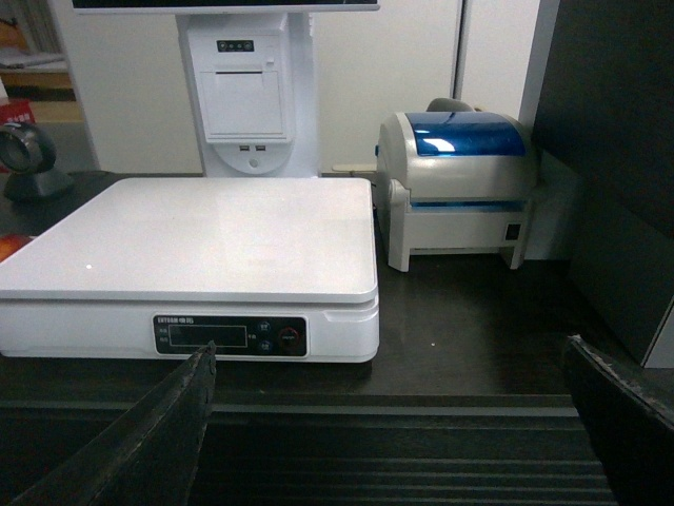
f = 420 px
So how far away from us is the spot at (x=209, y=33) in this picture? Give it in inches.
Looks like 21.3 inches.
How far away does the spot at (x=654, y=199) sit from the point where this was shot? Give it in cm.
Depth: 29.6 centimeters.
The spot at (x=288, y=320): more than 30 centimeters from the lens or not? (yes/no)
yes
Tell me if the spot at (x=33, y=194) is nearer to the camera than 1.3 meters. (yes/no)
yes
